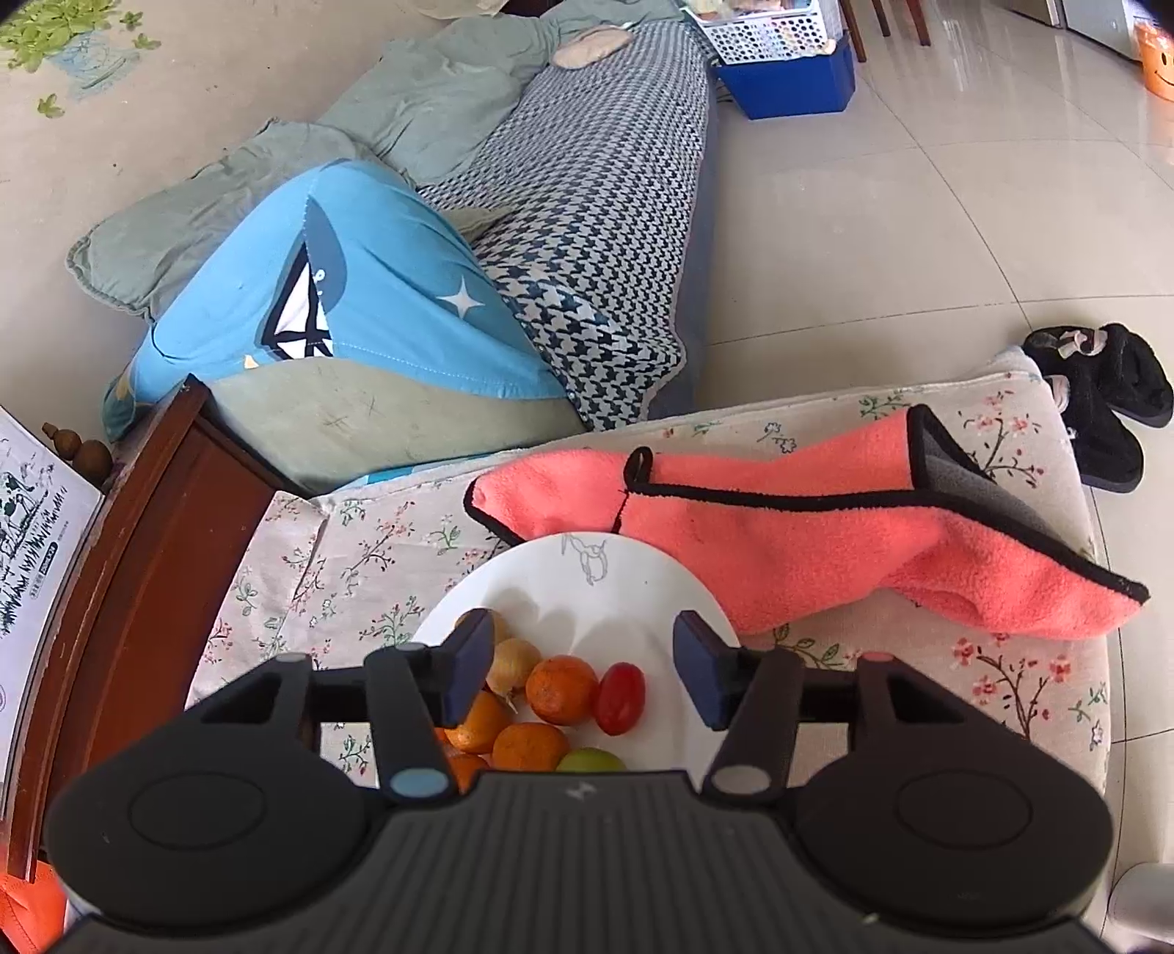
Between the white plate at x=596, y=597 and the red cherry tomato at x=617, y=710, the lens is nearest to the red cherry tomato.
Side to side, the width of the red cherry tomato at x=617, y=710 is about 0.020 meters.
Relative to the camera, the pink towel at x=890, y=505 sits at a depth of 0.169 meters.
